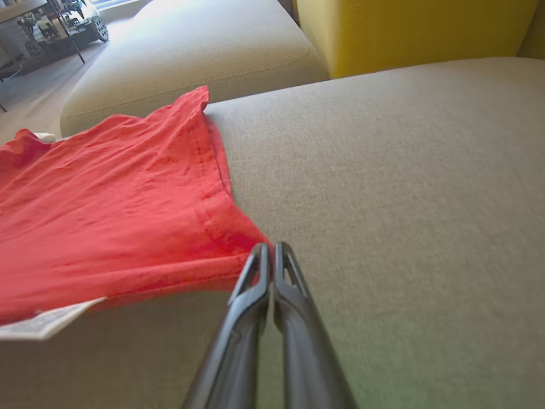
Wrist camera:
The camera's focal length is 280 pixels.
1. I need the actual distance from point (x=469, y=116) to point (x=248, y=97), not the on-screen one.
[a] 1131 millimeters
[b] 235 millimeters
[c] 515 millimeters
[d] 2480 millimeters
b
2. Would point (x=248, y=97) be farther from the viewpoint than point (x=469, y=116)?
[a] Yes
[b] No
a
3. Figure out whether point (x=139, y=304) or point (x=133, y=154) is nearer the camera.
[a] point (x=133, y=154)
[b] point (x=139, y=304)
b
4. Identify whichever of point (x=451, y=339) and point (x=175, y=129) lies farther from the camera.
[a] point (x=175, y=129)
[b] point (x=451, y=339)
a
5. Taking depth into account, what's the distance between point (x=88, y=39) and point (x=451, y=339)?
[a] 3300 millimeters
[b] 1532 millimeters
[c] 2248 millimeters
[d] 4844 millimeters
a
